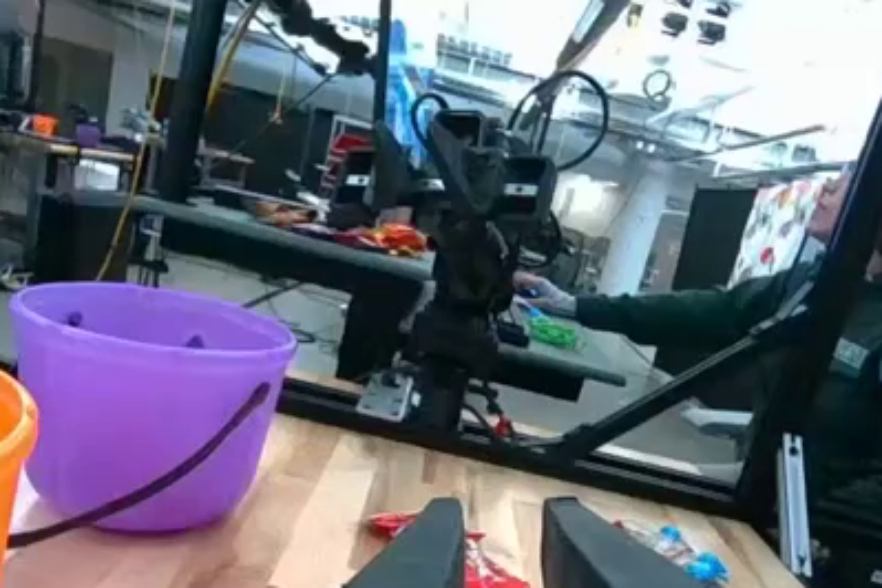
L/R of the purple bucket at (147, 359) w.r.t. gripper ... Left
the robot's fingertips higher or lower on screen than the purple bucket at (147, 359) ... Lower
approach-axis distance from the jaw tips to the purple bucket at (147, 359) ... 0.290 m
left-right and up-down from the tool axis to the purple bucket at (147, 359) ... 0.176 m to the left, then 0.059 m down
